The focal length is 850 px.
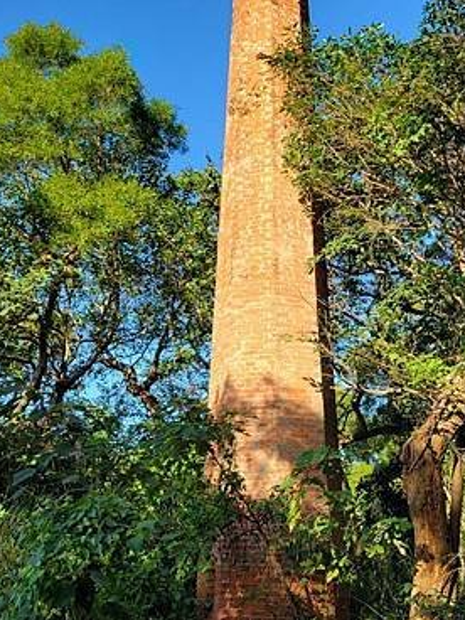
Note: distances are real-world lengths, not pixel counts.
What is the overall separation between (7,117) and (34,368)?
3.92 metres

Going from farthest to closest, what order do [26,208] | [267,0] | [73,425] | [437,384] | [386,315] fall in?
[26,208], [267,0], [386,315], [437,384], [73,425]

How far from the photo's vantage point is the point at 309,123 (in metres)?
8.50

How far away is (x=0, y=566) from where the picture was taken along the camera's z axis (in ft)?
16.2

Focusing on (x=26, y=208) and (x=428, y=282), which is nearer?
(x=428, y=282)

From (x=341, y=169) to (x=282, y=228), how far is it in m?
0.85

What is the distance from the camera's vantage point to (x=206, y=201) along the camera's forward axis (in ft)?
45.8

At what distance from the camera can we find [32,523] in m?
4.81

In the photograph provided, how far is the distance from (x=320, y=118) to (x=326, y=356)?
2.38 m

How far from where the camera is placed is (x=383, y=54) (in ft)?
26.9

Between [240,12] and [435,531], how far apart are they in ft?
21.3

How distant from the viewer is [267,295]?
821cm

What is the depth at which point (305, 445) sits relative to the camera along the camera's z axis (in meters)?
7.66

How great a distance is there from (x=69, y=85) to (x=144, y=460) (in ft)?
31.3

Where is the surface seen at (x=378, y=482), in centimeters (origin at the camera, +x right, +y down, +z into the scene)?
(170, 202, 988)

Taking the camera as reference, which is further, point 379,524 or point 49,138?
point 49,138

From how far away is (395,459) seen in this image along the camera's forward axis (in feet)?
30.8

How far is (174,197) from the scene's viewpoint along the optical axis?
46.8 feet

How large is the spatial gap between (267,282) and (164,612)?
10.2ft

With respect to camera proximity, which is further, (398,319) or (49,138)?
(49,138)

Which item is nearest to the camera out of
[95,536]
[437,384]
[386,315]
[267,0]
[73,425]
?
[95,536]

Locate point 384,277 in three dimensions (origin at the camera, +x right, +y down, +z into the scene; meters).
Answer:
(1.64, -0.35, 9.01)

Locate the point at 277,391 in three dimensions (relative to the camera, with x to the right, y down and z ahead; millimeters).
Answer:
(416, 754, 7849)
